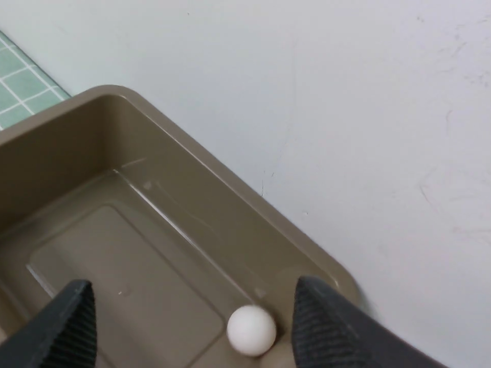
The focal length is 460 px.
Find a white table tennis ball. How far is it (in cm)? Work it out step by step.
Position in the image: (251, 323)
Endpoints: (233, 313), (269, 348)
Span in pixels = √((269 - 233)² + (348 - 313)²) = 50 px
True span ≈ 4.0 cm
Depth = focal length · true span / span in pixels = 460 · 4.0 / 50 = 36.8 cm
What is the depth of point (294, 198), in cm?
35.3
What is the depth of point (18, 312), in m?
0.397
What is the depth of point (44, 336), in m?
0.087
